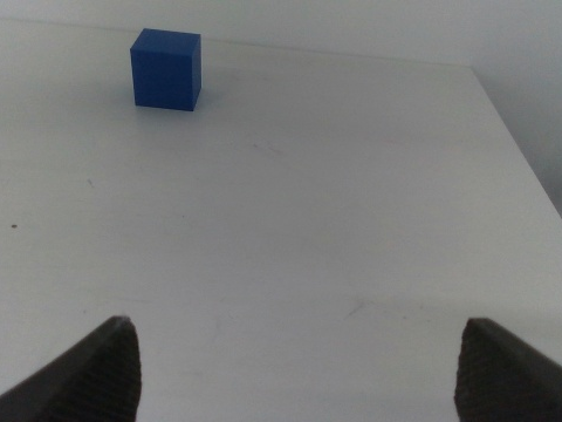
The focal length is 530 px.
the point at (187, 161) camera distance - 412 mm
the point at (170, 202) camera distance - 369 mm
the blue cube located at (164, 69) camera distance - 447 mm
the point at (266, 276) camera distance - 323 mm
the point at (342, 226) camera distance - 369 mm
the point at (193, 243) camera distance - 338 mm
